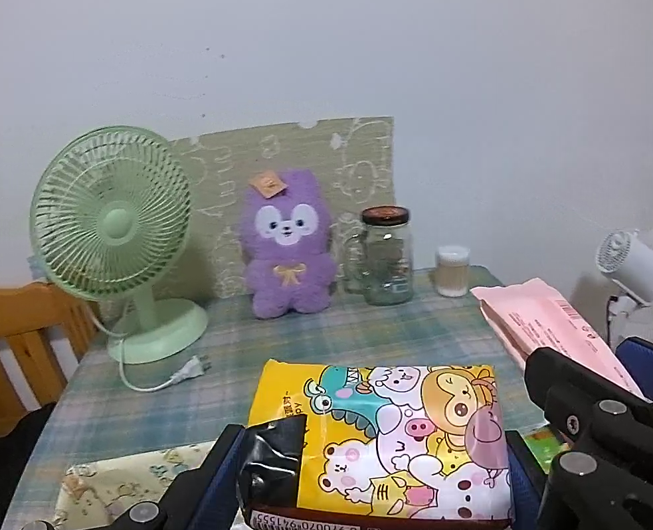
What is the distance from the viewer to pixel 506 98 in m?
0.650

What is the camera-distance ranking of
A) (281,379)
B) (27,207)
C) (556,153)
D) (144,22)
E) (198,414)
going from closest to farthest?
1. (281,379)
2. (198,414)
3. (144,22)
4. (27,207)
5. (556,153)

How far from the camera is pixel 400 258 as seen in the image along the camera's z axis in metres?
0.607

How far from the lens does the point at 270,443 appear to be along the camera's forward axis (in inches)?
3.98

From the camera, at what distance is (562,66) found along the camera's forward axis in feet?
2.079

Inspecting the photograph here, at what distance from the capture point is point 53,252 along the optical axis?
41.1 cm

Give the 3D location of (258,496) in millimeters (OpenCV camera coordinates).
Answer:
(-19, 59, 93)

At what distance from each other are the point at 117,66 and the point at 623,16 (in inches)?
38.83

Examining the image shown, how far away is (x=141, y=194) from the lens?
1.474 ft

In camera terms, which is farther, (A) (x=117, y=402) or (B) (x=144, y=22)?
(B) (x=144, y=22)

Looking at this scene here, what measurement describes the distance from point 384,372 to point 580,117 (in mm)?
819

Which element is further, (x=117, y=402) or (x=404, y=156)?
(x=404, y=156)

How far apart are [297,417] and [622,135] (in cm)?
93.7

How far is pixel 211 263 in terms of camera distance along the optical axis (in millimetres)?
688

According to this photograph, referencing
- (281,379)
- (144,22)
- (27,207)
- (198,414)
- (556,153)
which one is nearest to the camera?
(281,379)

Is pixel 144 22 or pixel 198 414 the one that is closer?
pixel 198 414

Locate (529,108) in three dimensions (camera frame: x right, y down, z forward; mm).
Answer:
(365, -307, 660)

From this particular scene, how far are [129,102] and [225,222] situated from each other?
268 mm

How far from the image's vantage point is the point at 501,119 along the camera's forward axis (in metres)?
0.664

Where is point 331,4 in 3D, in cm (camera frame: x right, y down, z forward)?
(-0.4, -42.3, 56.3)

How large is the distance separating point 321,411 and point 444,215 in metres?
0.659

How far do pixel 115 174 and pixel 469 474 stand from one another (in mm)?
471

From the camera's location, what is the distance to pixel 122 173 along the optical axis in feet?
1.417
